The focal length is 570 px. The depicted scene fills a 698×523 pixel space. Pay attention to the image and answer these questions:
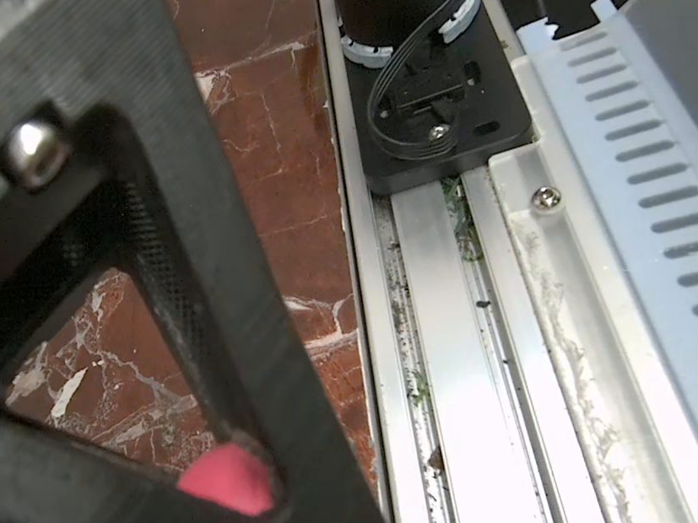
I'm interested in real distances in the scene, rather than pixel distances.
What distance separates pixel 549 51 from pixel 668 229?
0.341ft

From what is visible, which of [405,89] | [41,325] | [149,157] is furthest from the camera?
[405,89]

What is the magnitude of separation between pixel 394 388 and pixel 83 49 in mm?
186

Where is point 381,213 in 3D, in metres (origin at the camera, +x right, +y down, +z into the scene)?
(0.011, -0.020, 0.277)

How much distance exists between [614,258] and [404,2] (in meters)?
0.140

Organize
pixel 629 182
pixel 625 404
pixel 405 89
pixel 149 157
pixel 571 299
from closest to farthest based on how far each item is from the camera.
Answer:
pixel 149 157 < pixel 625 404 < pixel 571 299 < pixel 629 182 < pixel 405 89

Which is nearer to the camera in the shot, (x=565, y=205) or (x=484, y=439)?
(x=484, y=439)

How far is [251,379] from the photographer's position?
0.068 m

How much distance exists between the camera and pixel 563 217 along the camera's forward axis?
24.7cm

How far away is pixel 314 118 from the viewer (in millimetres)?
325

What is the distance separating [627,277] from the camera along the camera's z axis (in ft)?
0.745

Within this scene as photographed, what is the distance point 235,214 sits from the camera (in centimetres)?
6.8

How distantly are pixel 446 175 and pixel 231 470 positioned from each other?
218 mm

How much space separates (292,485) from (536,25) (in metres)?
0.291

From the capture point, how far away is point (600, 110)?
0.889 feet

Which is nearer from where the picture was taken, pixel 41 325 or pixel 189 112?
pixel 189 112

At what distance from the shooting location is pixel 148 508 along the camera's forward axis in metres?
0.058

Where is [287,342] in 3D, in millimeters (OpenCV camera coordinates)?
(-8, 10, 71)

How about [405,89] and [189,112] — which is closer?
[189,112]

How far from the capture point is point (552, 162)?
26.3 cm

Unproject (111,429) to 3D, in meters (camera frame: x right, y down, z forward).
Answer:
(-0.111, 0.074, 0.244)

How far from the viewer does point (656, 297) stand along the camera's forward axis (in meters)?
0.221

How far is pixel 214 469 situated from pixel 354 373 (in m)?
0.162
